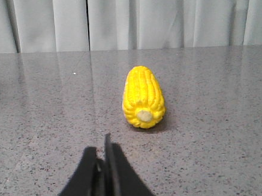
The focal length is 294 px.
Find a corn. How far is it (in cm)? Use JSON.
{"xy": [143, 97], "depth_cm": 34.5}
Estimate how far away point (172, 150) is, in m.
0.314
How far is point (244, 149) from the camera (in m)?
0.310
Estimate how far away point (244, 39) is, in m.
0.741
